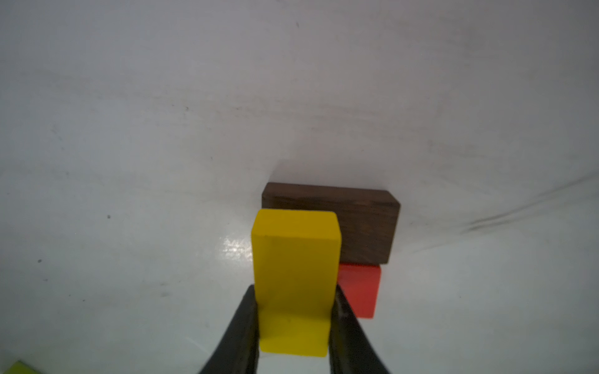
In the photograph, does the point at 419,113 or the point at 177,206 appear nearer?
the point at 419,113

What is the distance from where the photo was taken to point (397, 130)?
3.66 inches

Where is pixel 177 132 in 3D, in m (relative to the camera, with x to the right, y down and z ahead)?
(-0.055, -0.020, 0.100)

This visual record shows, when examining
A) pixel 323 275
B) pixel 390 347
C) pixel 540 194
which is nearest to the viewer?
pixel 323 275

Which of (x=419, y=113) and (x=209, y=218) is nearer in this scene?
(x=419, y=113)

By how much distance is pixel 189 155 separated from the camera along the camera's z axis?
10.3 cm

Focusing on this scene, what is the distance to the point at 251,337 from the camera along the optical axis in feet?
0.240

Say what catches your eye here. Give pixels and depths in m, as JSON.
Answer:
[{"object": "brown block", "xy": [356, 220], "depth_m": 0.092}, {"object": "yellow block", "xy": [295, 259], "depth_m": 0.072}]

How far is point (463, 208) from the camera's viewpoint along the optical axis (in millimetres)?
102

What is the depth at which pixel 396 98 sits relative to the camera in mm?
89

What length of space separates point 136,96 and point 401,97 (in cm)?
11.8

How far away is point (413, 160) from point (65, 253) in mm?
202

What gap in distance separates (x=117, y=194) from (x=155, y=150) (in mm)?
34

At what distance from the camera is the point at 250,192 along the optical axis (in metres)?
0.107

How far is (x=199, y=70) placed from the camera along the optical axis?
0.299 ft

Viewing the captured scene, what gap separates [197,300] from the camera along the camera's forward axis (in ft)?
0.428

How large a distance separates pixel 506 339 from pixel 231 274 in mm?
166

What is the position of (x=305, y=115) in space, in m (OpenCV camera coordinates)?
(0.006, -0.026, 0.094)
